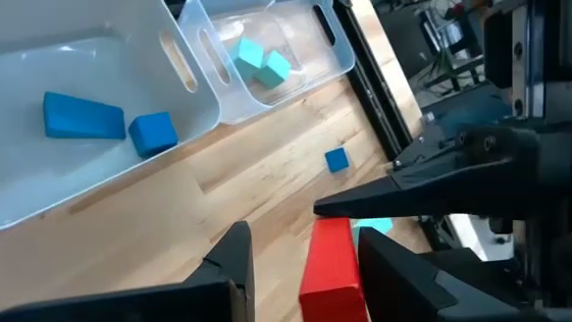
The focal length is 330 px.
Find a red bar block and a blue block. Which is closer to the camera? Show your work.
Red bar block: at (332, 302), depth ≈ 7.2 cm
Blue block: at (79, 118), depth ≈ 26.8 cm
Comparison: 7.2 < 26.8
Closer to the camera: red bar block
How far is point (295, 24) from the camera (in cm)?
48.7
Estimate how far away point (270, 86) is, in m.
0.425
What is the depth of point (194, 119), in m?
0.312
